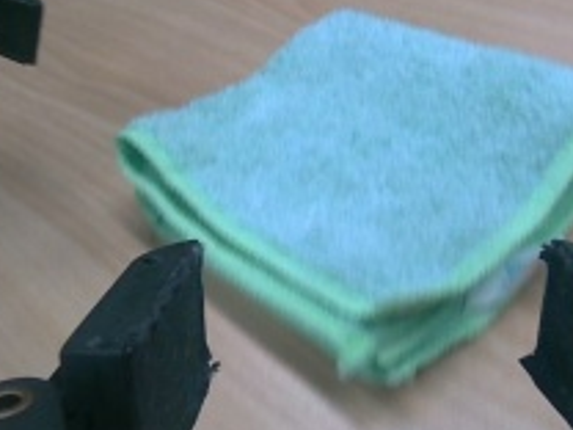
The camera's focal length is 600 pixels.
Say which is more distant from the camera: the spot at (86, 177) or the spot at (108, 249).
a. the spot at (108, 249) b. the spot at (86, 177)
b

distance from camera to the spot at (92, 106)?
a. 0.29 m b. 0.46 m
a

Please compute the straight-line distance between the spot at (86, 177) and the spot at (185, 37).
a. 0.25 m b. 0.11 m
b

